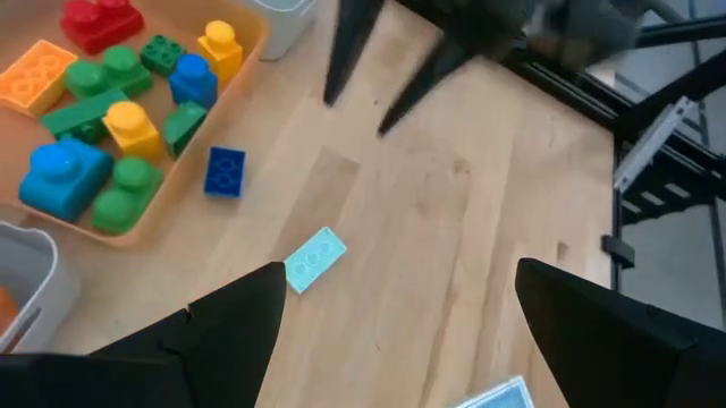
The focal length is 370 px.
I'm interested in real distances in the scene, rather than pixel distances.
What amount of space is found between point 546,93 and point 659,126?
16.4 cm

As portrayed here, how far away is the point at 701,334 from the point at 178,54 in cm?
42.4

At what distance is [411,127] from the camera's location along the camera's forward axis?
0.46 metres

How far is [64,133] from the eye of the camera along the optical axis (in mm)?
294

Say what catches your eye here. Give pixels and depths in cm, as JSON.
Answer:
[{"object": "blue brick", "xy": [225, 171], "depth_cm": 34.0}]

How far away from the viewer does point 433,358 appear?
0.37 meters

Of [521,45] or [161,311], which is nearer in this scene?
[161,311]

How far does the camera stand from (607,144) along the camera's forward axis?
1.939 ft

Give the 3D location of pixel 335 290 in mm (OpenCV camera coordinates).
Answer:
(-30, 80, 358)

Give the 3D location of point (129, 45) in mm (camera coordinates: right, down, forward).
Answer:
(-239, -165, 369)

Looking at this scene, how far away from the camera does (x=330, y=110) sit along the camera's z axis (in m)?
0.43

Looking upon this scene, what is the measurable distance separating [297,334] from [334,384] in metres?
0.06

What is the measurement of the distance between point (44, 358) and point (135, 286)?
1.026 ft

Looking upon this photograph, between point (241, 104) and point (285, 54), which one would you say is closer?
point (241, 104)

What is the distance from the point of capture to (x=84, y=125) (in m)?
0.30

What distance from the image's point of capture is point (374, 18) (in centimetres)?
18.8

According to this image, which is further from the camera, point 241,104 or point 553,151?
point 553,151

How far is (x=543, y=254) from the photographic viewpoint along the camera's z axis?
1.522 ft
